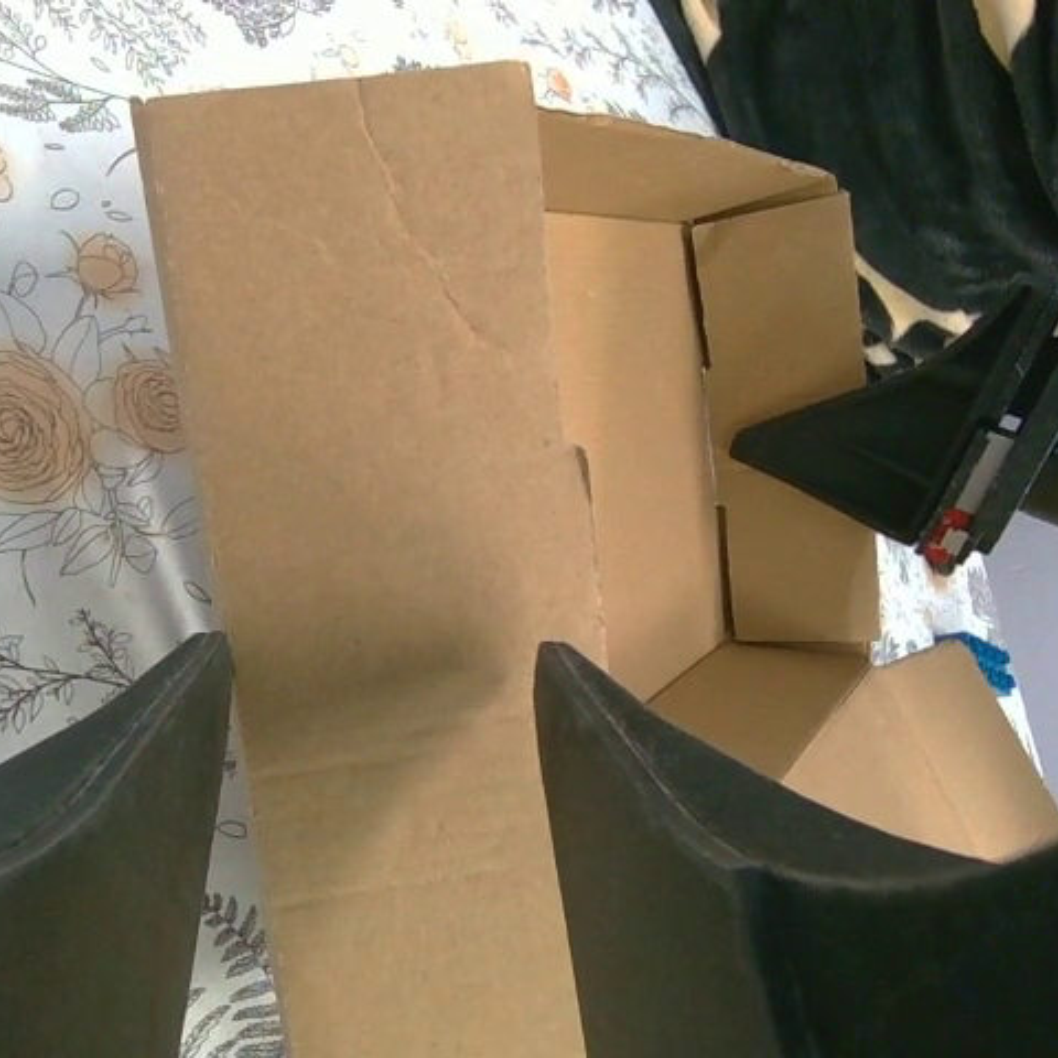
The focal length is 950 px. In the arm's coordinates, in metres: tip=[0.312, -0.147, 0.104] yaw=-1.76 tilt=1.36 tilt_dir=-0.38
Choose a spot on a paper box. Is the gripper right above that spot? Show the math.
Paper box: pixel (463, 265)
Spot straight below the gripper: (383, 659)
Error right in the image ≈ -0.010 m (as if seen from straight overhead; perspective puts the point's pixel right of the landing spot)
Error up in the image ≈ 0.054 m
Image right, in the arm's axes = (cos(yaw), sin(yaw)) = (cos(-1.76), sin(-1.76)) = (-0.188, -0.982)
Image up, in the arm's axes = (-sin(yaw), cos(yaw)) = (0.982, -0.188)
Move = error right × image right + error up × image up = -0.010 × (-0.188, -0.982) + 0.054 × (0.982, -0.188) = (0.055, 0.000) m
New position = tip + move = (0.312, -0.147) + (0.055, 0.000) = (0.367, -0.147) m
Length of the move = √(0.055² + 0.000²) = 0.055 m
Lined up (within 0.02 m)? 0.055 ≥ 0.02, so no
